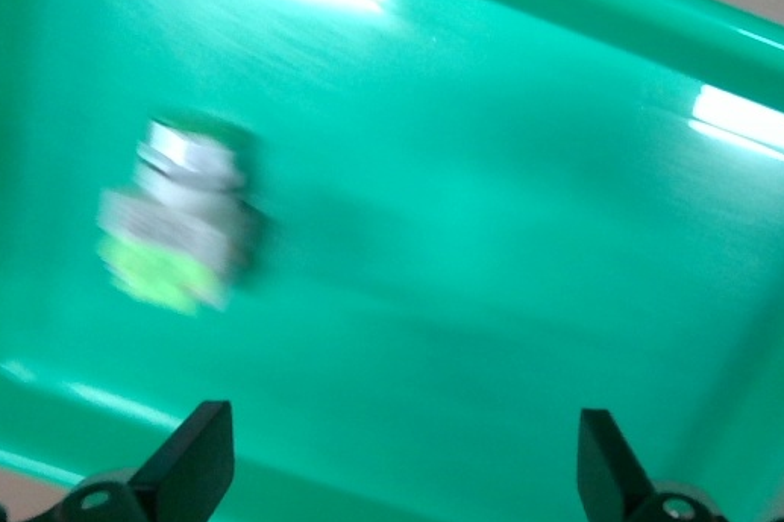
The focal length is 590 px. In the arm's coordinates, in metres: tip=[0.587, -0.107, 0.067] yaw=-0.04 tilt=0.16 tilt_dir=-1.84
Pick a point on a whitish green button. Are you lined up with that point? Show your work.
Whitish green button: pixel (173, 228)
Going straight down, the gripper lands at: (423, 331)
Offset right in the picture ≈ -0.080 m
Offset up in the picture ≈ 0.052 m
Picture right, in the arm's axes = (cos(yaw), sin(yaw)) = (cos(-0.04), sin(-0.04)) = (0.999, -0.040)
Picture up, in the arm's axes = (-sin(yaw), cos(yaw)) = (0.040, 0.999)
Move = offset right × picture right + offset up × picture up = -0.080 × (0.999, -0.040) + 0.052 × (0.040, 0.999) = (-0.078, 0.055) m
Target = tip + move = (0.587, -0.107) + (-0.078, 0.055) = (0.509, -0.052) m
Length of the move = √((-0.078)² + 0.055²) = 0.095 m
Lined up (within 0.02 m)? 0.095 ≥ 0.02, so no
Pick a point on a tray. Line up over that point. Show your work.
Tray: pixel (560, 152)
Going straight down, the gripper lands at: (423, 331)
Offset right in the picture ≈ 0.051 m
Offset up in the picture ≈ 0.070 m
Picture right, in the arm's axes = (cos(yaw), sin(yaw)) = (cos(-0.04), sin(-0.04)) = (0.999, -0.040)
Picture up, in the arm's axes = (-sin(yaw), cos(yaw)) = (0.040, 0.999)
Move = offset right × picture right + offset up × picture up = 0.051 × (0.999, -0.040) + 0.070 × (0.040, 0.999) = (0.054, 0.068) m
Target = tip + move = (0.587, -0.107) + (0.054, 0.068) = (0.641, -0.039) m
Length of the move = √(0.054² + 0.068²) = 0.087 m
Lined up already (within 0.02 m)? 0.087 ≥ 0.02, so no
